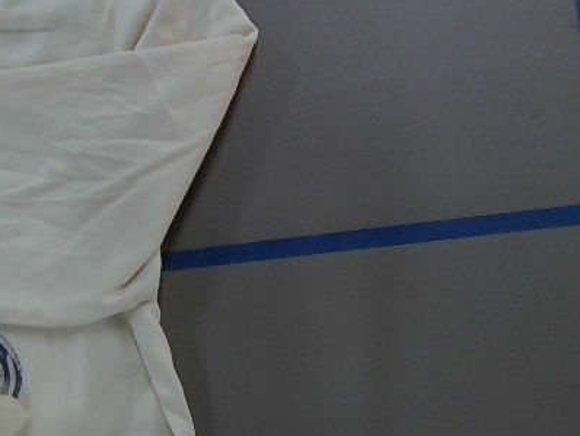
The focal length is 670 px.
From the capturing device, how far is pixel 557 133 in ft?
1.119

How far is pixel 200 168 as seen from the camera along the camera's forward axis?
35.2cm

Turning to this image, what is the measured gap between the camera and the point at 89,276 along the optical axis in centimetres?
33.0

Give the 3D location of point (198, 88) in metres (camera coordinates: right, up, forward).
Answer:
(-0.045, 0.065, 0.334)

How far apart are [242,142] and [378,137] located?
7.0 cm

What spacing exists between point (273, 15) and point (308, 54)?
2.9cm

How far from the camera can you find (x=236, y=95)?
0.355m

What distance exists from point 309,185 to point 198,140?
0.061 metres

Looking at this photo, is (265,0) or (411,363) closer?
(411,363)

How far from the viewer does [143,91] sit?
13.31 inches

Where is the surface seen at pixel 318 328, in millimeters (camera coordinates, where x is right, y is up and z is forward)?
(14, -55, 339)

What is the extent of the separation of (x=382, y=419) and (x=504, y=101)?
17.0cm

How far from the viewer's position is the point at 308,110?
35.1 cm

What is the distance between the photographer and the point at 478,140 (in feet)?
1.127

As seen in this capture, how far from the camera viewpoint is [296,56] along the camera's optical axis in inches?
13.97

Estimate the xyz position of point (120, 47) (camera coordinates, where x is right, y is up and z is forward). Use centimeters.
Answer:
(-8.8, 8.9, 34.6)

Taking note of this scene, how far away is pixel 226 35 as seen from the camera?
35.2cm

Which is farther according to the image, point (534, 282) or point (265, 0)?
point (265, 0)

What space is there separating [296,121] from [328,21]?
57 millimetres

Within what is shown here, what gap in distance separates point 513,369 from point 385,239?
8.7 centimetres
